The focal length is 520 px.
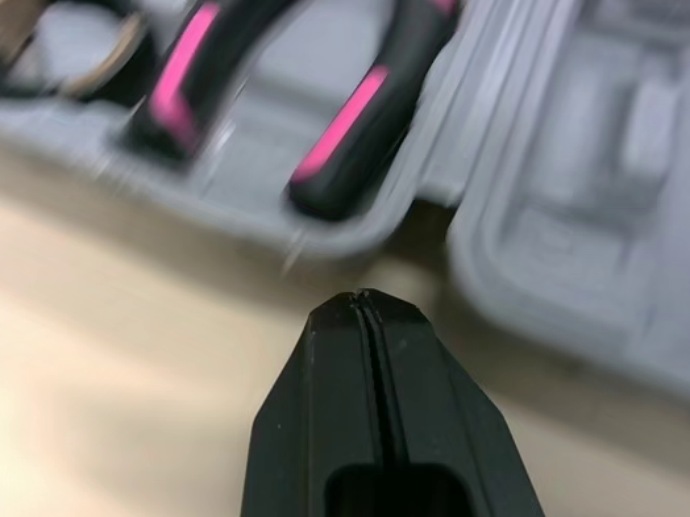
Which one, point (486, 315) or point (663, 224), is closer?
point (486, 315)

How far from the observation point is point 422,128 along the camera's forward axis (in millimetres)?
98

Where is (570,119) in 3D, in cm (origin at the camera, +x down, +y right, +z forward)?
(-2.9, 4.7, 11.0)

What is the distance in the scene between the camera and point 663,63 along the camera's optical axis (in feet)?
0.391

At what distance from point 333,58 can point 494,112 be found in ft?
0.141

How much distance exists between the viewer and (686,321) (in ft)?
0.308

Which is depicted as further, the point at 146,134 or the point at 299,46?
the point at 299,46

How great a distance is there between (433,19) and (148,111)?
0.207ft

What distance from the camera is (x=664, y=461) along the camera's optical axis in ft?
0.308

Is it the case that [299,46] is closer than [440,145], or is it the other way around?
[440,145]

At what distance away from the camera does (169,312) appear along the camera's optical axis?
0.358 feet

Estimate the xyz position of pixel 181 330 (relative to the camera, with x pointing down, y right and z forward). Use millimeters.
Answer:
(15, -35, 108)

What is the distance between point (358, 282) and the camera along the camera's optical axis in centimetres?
10.8

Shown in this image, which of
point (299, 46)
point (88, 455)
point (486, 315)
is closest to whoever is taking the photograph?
point (486, 315)

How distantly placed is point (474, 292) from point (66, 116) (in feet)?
0.290

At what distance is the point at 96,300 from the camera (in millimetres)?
111

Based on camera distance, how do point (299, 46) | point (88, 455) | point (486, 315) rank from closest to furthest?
point (486, 315), point (88, 455), point (299, 46)

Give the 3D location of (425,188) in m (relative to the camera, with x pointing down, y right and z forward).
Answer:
(-0.012, 0.014, 0.093)

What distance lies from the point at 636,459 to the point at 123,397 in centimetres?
10.0

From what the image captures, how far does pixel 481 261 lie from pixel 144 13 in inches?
3.73

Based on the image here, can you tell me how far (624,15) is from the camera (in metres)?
0.116

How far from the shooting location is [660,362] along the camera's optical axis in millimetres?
82
